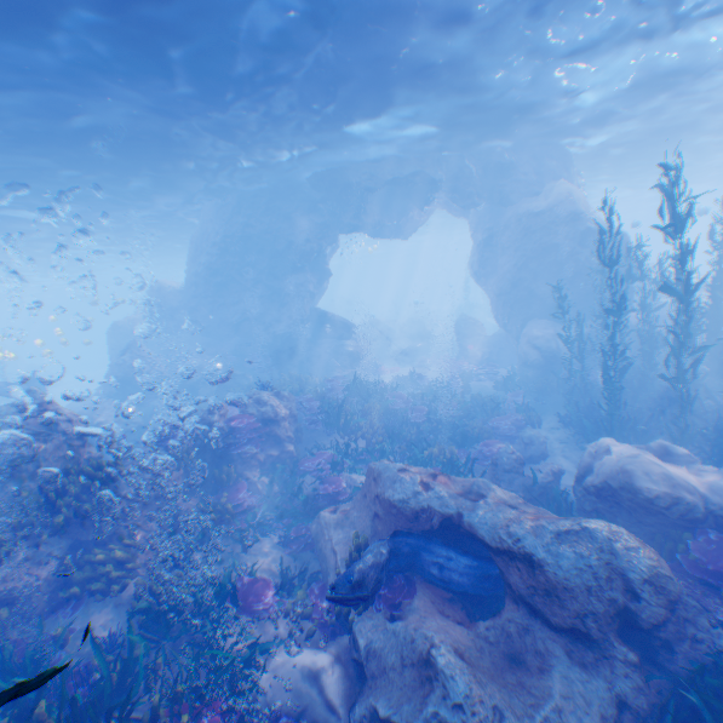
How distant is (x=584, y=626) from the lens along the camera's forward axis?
18.5ft

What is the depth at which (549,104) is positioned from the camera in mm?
16303

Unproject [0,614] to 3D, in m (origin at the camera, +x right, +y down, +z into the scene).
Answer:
(-6.49, 4.56, 6.98)

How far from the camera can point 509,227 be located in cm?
2215

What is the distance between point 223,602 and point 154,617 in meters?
1.26

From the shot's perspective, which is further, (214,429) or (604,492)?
(214,429)

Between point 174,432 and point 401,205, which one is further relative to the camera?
point 401,205

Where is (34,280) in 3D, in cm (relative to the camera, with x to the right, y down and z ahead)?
(-3989, -985, 4809)

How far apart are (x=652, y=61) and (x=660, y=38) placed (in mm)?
1635

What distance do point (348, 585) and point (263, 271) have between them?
2195cm

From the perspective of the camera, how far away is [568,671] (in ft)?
17.9

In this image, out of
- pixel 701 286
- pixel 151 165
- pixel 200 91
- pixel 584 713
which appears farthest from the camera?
pixel 701 286

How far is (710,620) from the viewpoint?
595 centimetres

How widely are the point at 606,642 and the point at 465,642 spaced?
204 cm

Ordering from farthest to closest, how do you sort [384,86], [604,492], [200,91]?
[384,86]
[200,91]
[604,492]

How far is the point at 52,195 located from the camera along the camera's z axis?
1953cm

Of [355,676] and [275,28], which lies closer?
[355,676]

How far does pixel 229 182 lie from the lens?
21.0 metres

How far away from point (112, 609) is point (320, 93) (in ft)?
50.4

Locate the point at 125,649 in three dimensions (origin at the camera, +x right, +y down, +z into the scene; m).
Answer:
(-4.37, 5.35, 7.15)

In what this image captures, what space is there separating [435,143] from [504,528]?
60.6 feet

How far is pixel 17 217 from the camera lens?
22.3 m

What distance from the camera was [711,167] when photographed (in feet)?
110
